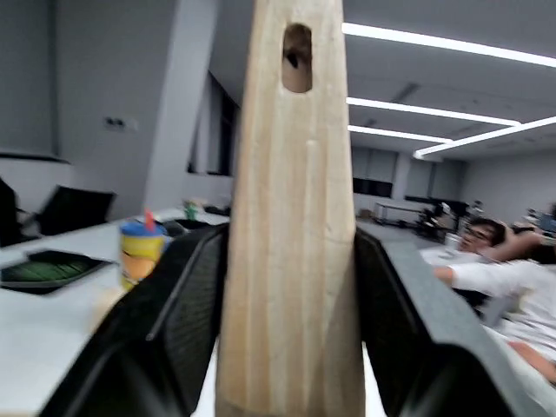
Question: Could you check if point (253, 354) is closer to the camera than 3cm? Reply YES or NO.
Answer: NO

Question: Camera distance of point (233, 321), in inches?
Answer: ~2.8in

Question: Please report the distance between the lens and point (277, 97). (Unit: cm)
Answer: ~8.2cm

